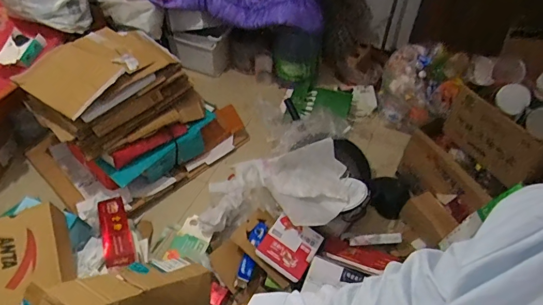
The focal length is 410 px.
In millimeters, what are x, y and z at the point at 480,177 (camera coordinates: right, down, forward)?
(729, 86, 1419)

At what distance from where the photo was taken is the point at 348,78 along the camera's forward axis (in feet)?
6.707

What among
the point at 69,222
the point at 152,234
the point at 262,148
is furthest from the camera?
the point at 262,148

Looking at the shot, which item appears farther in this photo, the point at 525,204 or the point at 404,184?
the point at 404,184

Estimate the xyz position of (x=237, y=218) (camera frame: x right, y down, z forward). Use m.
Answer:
(-0.122, 0.234, 1.442)

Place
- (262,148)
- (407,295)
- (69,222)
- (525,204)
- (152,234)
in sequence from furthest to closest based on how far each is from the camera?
(262,148) → (152,234) → (69,222) → (407,295) → (525,204)

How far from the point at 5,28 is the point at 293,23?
1.216m

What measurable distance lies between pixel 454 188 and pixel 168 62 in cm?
114.0

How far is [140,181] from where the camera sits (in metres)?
1.559

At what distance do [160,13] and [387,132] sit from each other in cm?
115.7

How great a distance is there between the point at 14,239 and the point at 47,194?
42.5cm

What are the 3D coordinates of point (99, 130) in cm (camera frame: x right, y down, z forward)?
(-59.7, -7.6, 140.8)

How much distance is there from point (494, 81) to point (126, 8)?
148.2cm

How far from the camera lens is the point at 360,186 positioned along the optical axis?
4.715ft

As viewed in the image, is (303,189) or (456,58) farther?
(456,58)

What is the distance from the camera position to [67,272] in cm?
119.9

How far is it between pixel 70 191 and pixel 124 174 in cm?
24.7

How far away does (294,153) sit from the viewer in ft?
4.656

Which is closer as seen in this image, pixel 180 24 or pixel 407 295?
pixel 407 295

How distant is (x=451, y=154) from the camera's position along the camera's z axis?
143.2cm

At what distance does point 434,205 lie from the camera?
1442 mm

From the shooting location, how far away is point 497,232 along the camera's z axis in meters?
0.250

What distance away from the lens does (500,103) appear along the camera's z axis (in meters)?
1.288
